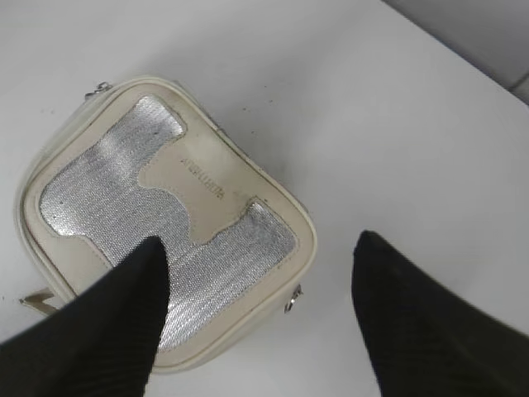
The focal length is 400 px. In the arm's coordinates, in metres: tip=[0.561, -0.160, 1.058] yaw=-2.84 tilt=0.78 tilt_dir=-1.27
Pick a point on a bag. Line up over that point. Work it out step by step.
Bag: pixel (166, 224)
Spot straight below the gripper: (259, 298)
Gap right in the image ≈ -0.057 m
Gap up in the image ≈ 0.046 m
Image right, in the arm's axes = (cos(yaw), sin(yaw)) = (cos(-2.84), sin(-2.84)) = (-0.955, -0.297)
Image up, in the arm's axes = (-sin(yaw), cos(yaw)) = (0.297, -0.955)
Move = gap right · image right + gap up · image up = -0.057 · (-0.955, -0.297) + 0.046 · (0.297, -0.955) = (0.068, -0.027) m
Goal = tip + move = (0.561, -0.160) + (0.068, -0.027) = (0.629, -0.187) m
Length of the move = √(0.068² + (-0.027)²) = 0.073 m
Already lined up (within 0.02 m)? 0.073 ≥ 0.02, so no
